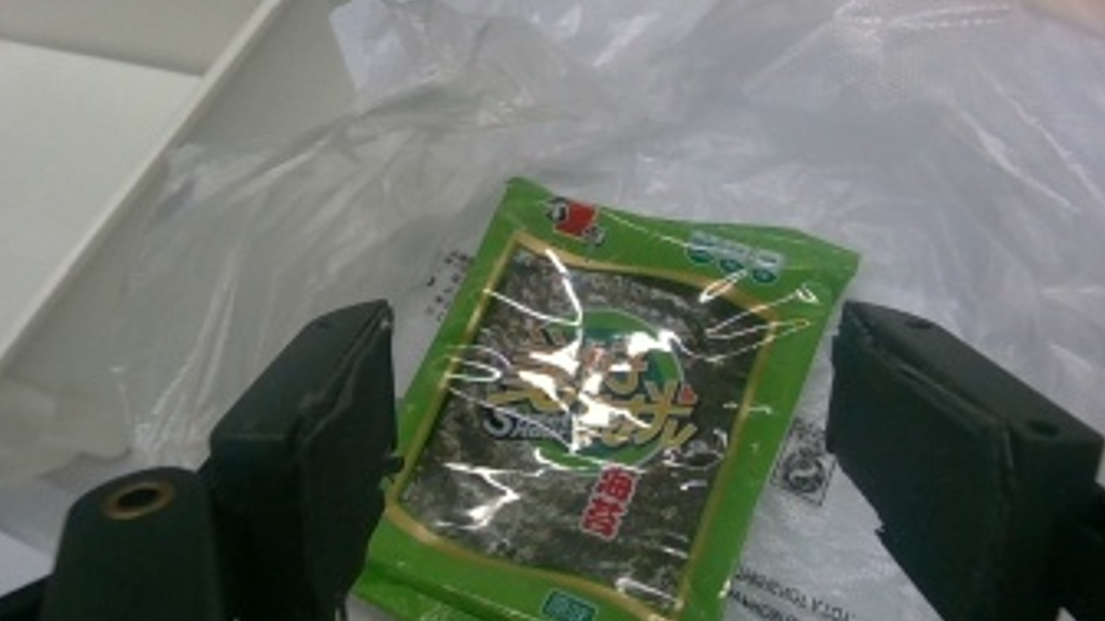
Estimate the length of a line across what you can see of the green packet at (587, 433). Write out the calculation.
Physical span ~ 10.1 cm
Endpoints: (420, 373), (757, 494)
Span in pixels = sqrt((757 - 420)**2 + (494 - 373)**2) = 358 px
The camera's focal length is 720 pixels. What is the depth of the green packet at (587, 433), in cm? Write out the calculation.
Depth = focal length * physical span / span in pixels = 720 * 10.1 / 358 = 20.3 cm
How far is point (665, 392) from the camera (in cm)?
20.5
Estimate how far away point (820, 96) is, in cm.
21.1
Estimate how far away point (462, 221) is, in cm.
25.3
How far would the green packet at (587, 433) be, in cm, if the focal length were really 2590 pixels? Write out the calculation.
Depth = focal length * physical span / span in pixels = 2590 * 10.1 / 358 = 73.1 cm
